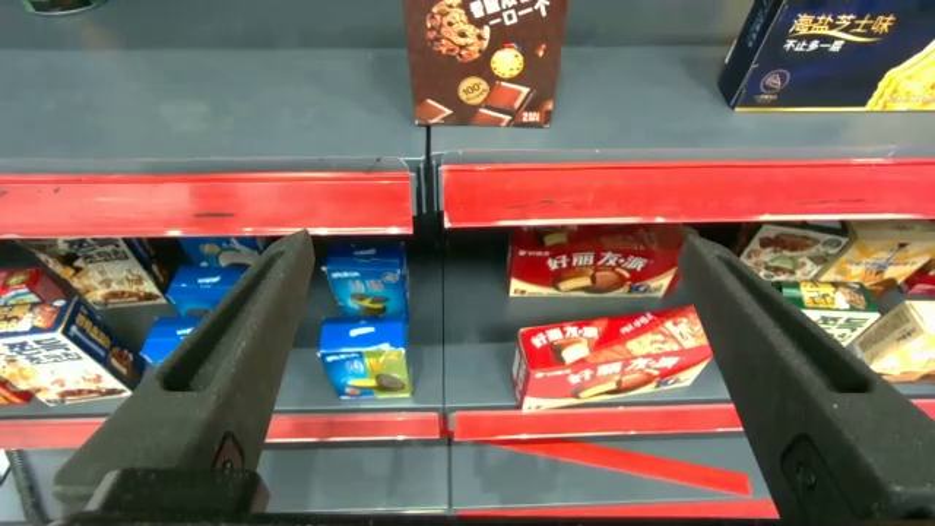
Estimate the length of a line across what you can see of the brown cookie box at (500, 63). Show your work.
Physical span ≈ 9.1 cm
Opposite edges: (409, 63), (560, 63)
Span in the image = 560 - 409 = 151 px
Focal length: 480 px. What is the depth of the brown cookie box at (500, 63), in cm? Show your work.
Depth = focal length * physical span / span in the image = 480 * 9.1 / 151 = 28.9 cm
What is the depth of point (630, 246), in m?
0.626
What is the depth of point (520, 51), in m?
0.280
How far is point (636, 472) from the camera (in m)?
0.864
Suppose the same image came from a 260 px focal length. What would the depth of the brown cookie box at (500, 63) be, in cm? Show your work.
Depth = focal length * physical span / span in the image = 260 * 9.1 / 151 = 15.7 cm
